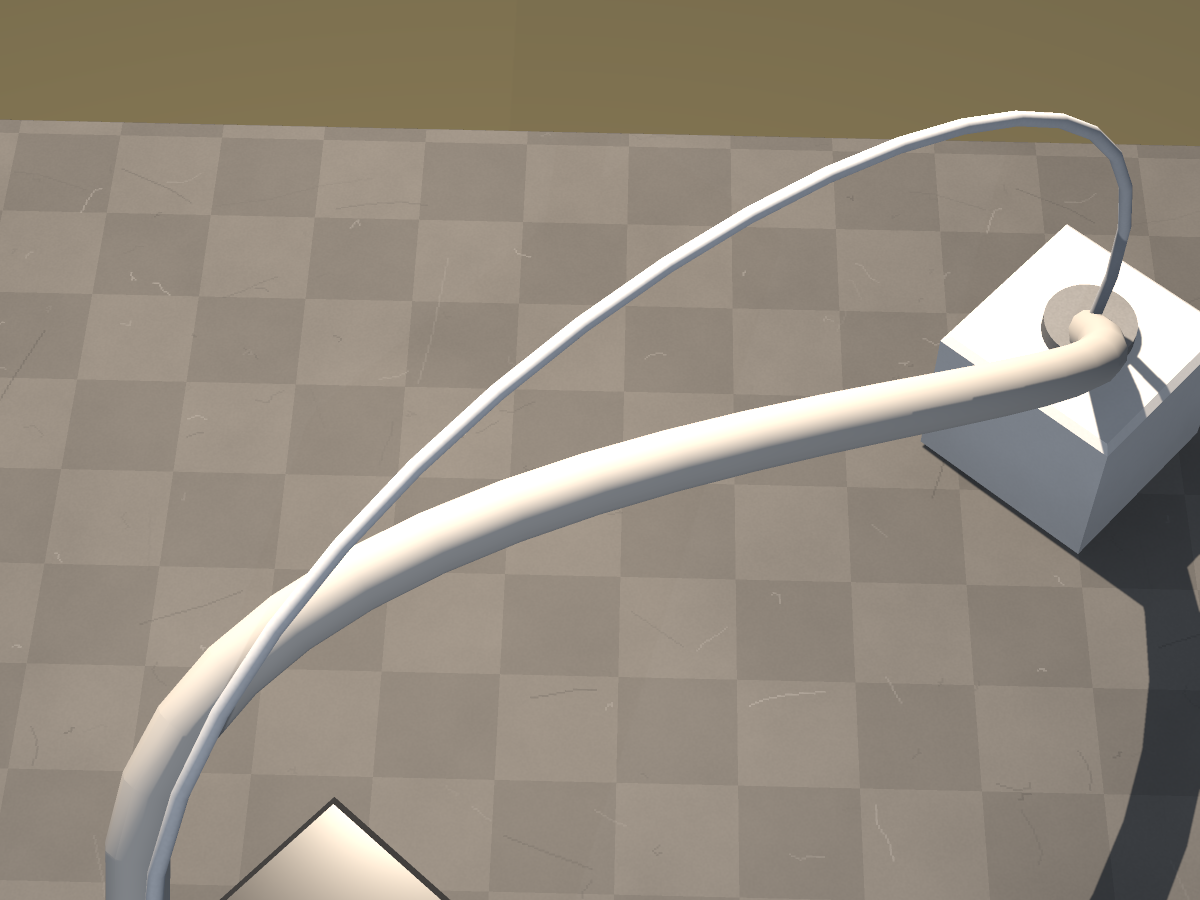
depth of the spot at x=61, y=872
Answer in m.
0.66m

depth of the spot at x=101, y=443
Answer in m.
0.74m

depth of the spot at x=1103, y=80
Answer in m.
2.02m

depth of the spot at x=426, y=123
Answer in m.
1.98m

depth of the spot at x=156, y=733
Answer in m.
0.48m

depth of the spot at x=248, y=854
Answer in m.
0.66m

What's the distance between the spot at x=156, y=733 and the spot at x=101, y=443 in m?
0.27m

